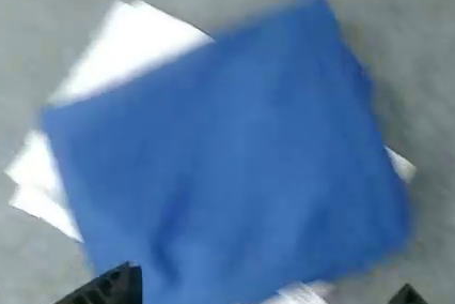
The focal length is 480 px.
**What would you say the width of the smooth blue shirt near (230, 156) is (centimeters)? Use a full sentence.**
The real-world width of the smooth blue shirt near (230, 156) is close to 16.3 centimeters.

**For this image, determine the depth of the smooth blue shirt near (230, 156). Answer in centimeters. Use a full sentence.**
The smooth blue shirt near (230, 156) lies at roughly 25.4 centimeters from the camera.

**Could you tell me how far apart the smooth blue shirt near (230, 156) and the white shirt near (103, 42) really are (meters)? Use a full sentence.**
The 3D distance between the smooth blue shirt near (230, 156) and the white shirt near (103, 42) comes to 0.106 meters.

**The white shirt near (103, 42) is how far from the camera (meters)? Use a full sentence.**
Seen from the camera, the white shirt near (103, 42) lies at a depth of 0.289 meters.

